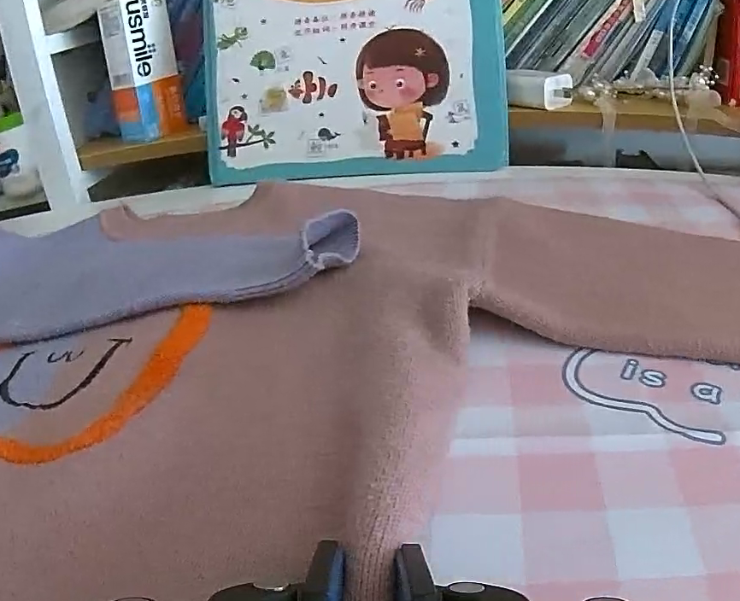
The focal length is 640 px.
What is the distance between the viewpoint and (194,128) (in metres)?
0.582

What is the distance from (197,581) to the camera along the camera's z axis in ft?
0.465

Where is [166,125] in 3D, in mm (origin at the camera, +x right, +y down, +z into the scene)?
(-191, -171, 573)

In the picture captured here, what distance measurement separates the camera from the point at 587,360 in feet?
0.800

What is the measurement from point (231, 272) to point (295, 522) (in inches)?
7.03

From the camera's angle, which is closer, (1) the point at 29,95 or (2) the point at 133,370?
(2) the point at 133,370

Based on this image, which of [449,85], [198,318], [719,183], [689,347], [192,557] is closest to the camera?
[192,557]

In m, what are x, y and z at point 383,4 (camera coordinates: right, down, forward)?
(0.011, -0.238, 0.471)

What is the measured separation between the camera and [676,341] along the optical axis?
0.239 metres

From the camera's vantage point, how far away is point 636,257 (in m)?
0.303

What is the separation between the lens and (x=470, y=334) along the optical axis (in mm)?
269

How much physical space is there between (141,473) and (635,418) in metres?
0.166

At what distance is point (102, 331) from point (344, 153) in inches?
10.47

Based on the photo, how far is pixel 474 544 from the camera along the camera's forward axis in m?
0.169

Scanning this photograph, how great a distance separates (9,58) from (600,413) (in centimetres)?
59.0

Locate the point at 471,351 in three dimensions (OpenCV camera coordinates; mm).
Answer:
(41, 20, 257)

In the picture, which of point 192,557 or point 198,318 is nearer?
point 192,557

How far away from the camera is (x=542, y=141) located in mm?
503

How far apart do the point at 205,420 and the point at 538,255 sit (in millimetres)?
181

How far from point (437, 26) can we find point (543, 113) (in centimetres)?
10.6

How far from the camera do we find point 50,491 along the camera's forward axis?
0.576 feet

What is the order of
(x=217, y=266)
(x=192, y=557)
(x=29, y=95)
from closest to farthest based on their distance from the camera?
(x=192, y=557), (x=217, y=266), (x=29, y=95)
